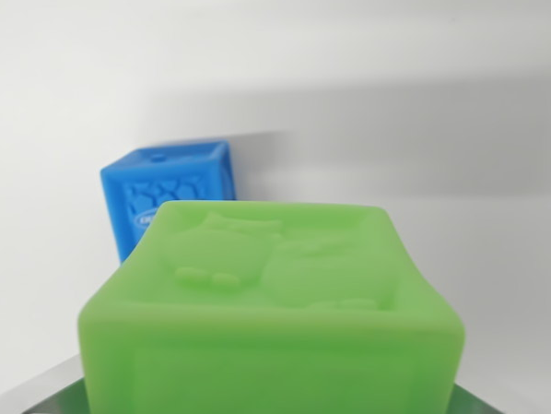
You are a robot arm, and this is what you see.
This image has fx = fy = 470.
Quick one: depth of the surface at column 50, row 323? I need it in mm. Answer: 297
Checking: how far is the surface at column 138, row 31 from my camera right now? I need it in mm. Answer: 244
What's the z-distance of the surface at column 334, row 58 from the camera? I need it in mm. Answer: 247
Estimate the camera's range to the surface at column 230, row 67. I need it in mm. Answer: 249
